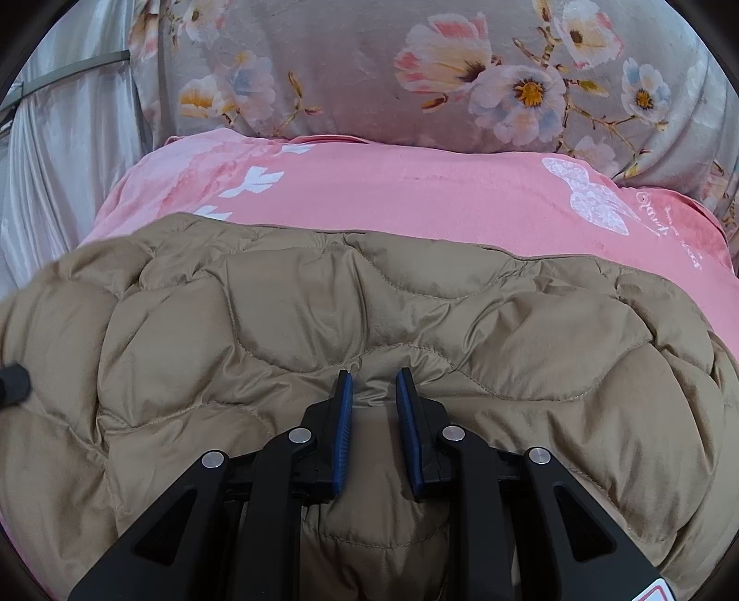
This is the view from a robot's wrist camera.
From the tan quilted puffer jacket at pixel x=370, y=315, how far is the point at x=333, y=269?
a: 3.3 centimeters b: 0.8 centimeters c: 1.6 centimeters
a

Compare the depth of the point at x=233, y=88 and the tan quilted puffer jacket at pixel x=370, y=315. Which is farther?
a: the tan quilted puffer jacket at pixel x=370, y=315 b: the point at x=233, y=88
b

which of the point at x=254, y=309 and the pink blanket at pixel x=416, y=194 does the camera see from farther away
a: the point at x=254, y=309 b: the pink blanket at pixel x=416, y=194
b

depth from camera for the point at x=237, y=133
a: 56.4 centimeters b: 29.1 centimeters
a

What is the distance between the point at x=408, y=232 and the point at x=431, y=396, measured point to point?
a: 36.2 centimeters b: 11.6 centimeters c: 20.4 centimeters
c

What's the 3D distance the point at x=237, y=133 to the pink blanket at pixel x=416, y=194?
a: 19.9 centimeters b: 32.7 centimeters c: 53.7 centimeters d: 12.1 centimeters
c

